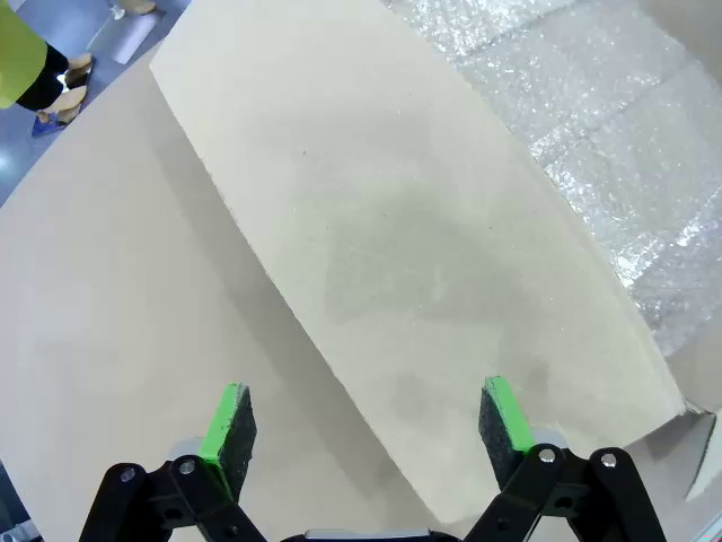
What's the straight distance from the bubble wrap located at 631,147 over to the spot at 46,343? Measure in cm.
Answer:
46.7 cm
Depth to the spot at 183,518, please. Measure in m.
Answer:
0.089 m
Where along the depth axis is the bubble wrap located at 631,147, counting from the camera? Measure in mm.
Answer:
222 mm
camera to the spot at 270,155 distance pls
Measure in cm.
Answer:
19.2 cm
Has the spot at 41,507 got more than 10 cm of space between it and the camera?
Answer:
yes
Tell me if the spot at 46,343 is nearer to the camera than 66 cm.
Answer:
yes
